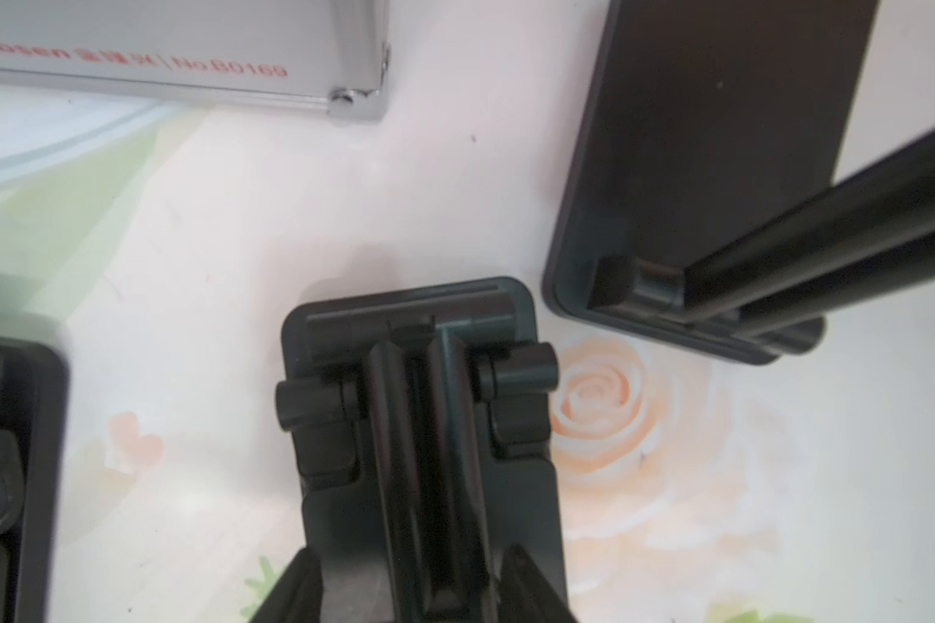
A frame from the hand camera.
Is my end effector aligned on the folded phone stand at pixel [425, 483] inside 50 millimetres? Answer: yep
